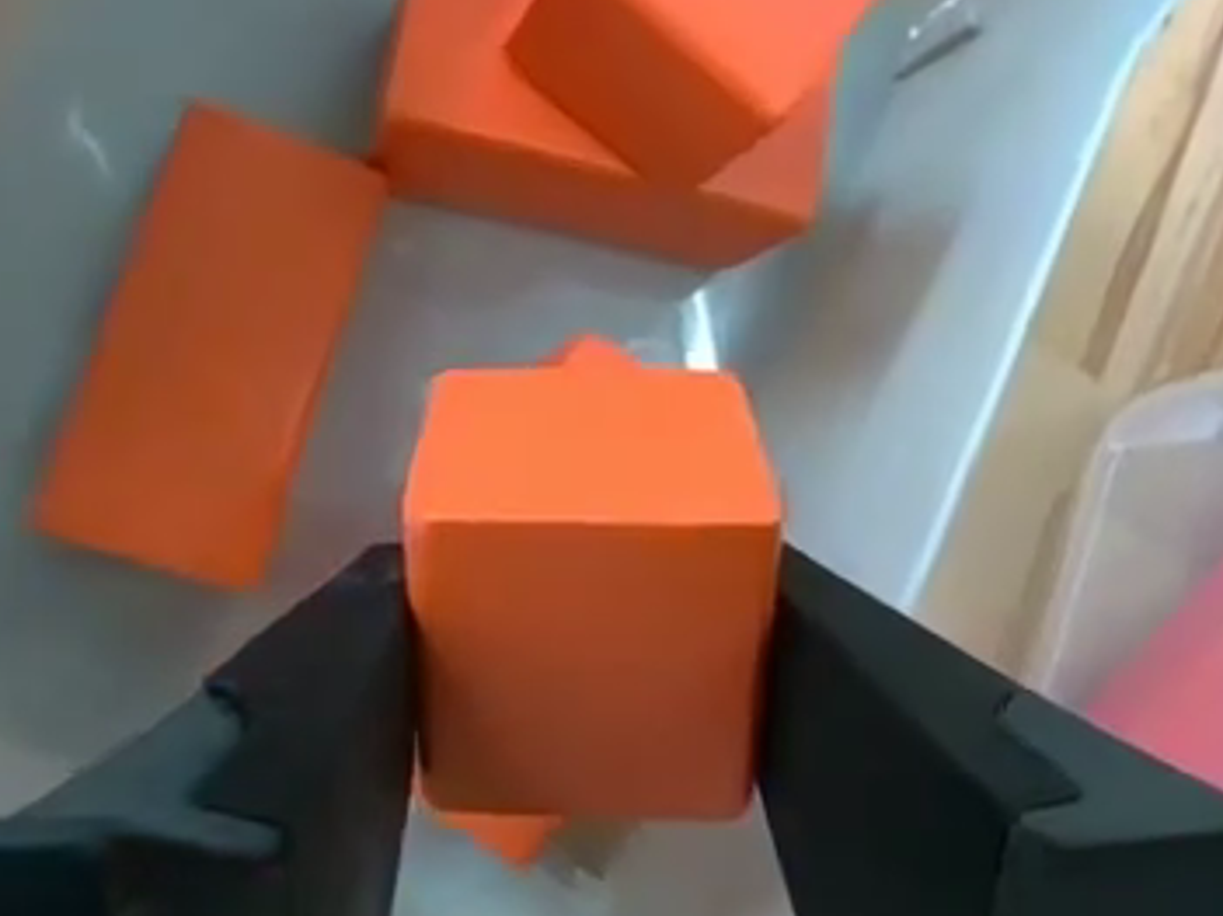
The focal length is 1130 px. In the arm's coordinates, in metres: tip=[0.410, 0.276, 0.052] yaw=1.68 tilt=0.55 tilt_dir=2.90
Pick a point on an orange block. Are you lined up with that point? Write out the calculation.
Orange block: pixel (590, 621)
Going straight down, the gripper lands at: (586, 604)
Offset right in the picture: about -0.006 m
Offset up in the picture: about -0.001 m
Picture right, in the arm's axes = (cos(yaw), sin(yaw)) = (cos(1.68), sin(1.68)) = (-0.109, 0.994)
Picture up, in the arm's axes = (-sin(yaw), cos(yaw)) = (-0.994, -0.109)
Move = offset right * picture right + offset up * picture up = -0.006 * (-0.109, 0.994) + (-0.001) * (-0.994, -0.109) = (0.002, -0.006) m
New position = tip + move = (0.410, 0.276) + (0.002, -0.006) = (0.412, 0.270) m
Length of the move = sqrt(0.002^2 + (-0.006)^2) = 0.006 m
Lined up (within 0.02 m)? 0.006 < 0.02, so yes
